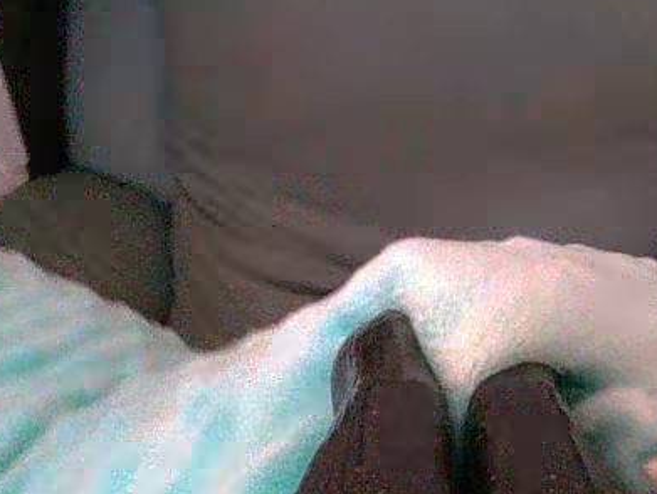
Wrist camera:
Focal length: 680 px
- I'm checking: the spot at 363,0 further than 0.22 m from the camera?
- yes
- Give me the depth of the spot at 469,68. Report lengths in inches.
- 20.7 in
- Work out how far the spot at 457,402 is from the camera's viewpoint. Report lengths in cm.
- 8.3 cm
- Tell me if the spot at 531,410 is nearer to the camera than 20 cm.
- yes
